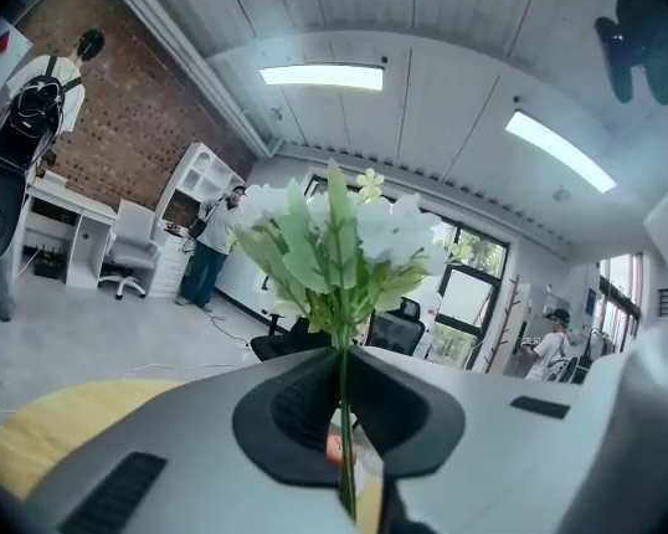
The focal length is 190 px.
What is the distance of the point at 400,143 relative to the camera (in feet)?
6.34

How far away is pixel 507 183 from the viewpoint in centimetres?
160.7

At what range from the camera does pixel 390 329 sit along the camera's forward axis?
1.55 m

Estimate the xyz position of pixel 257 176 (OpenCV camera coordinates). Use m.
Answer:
(-1.346, -1.562, 2.950)

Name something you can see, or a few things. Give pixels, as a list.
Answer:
- stem (345, 443)
- white blooms (334, 246)

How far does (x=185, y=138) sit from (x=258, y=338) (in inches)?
100.63

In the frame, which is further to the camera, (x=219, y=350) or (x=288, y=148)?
(x=288, y=148)

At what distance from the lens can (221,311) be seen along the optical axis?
2281 mm

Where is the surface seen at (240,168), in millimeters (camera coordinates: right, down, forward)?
(-1599, -1653, 2754)

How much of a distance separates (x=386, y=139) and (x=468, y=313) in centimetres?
267.6

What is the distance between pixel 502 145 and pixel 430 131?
0.76m

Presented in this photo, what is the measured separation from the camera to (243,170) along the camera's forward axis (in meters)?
2.84

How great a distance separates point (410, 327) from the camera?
1.52 meters

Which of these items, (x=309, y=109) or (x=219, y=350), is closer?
(x=219, y=350)

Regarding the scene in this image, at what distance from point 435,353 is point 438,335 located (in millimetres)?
267

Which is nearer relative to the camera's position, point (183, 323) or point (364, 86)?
point (364, 86)

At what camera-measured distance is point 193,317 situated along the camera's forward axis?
69.12 inches

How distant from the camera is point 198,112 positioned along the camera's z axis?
1651 millimetres
